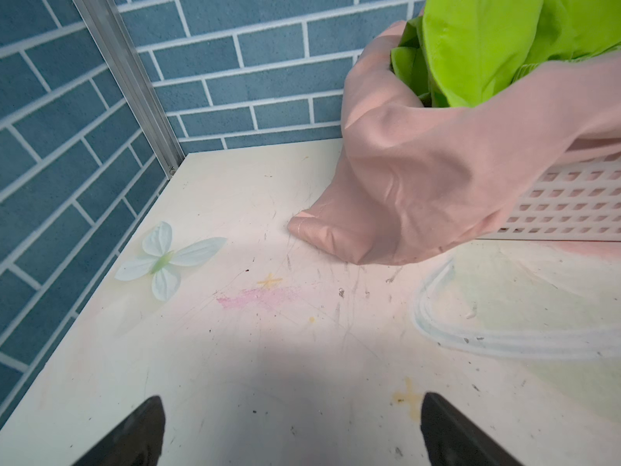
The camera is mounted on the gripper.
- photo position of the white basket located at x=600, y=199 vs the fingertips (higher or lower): higher
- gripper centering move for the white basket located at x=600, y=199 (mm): right by 210 and up by 40
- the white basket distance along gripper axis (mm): 109
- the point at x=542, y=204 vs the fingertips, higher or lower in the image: higher
